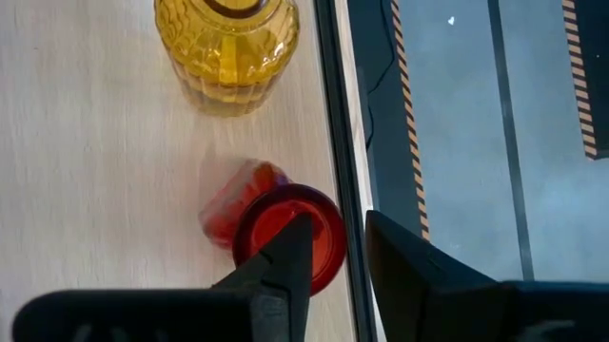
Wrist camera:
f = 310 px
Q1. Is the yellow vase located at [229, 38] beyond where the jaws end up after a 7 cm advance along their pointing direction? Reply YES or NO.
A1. NO.

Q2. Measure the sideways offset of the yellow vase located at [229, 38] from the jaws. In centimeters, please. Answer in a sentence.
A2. Lining my fingers up with the yellow vase located at [229, 38] takes a sideways move of 4.3 cm to the left.

